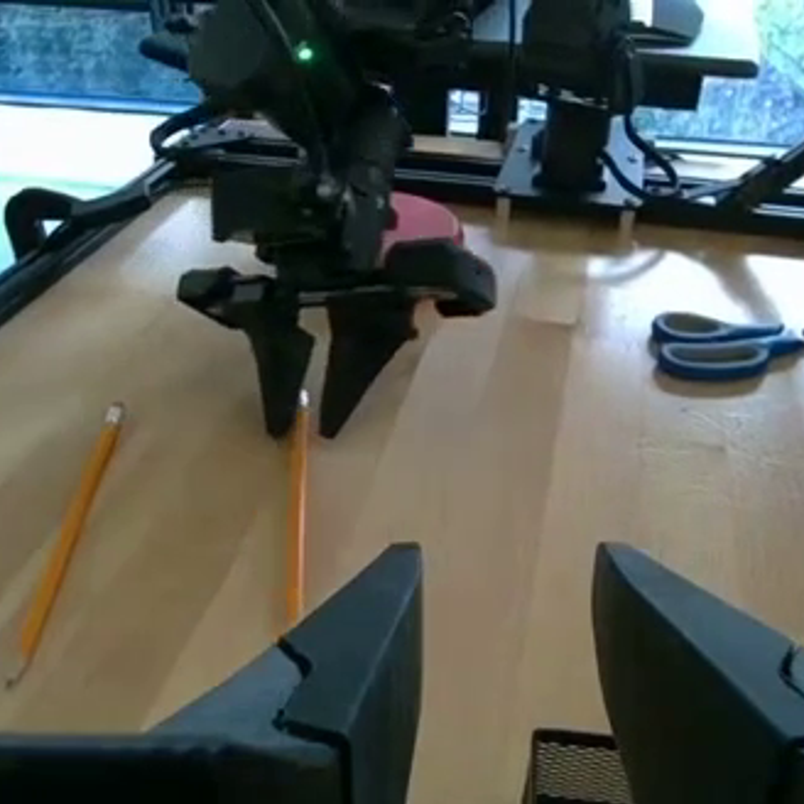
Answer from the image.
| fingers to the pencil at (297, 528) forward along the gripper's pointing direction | 10.5 inches |
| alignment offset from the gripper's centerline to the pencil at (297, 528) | left: 2.9 inches, down: 4.6 inches |
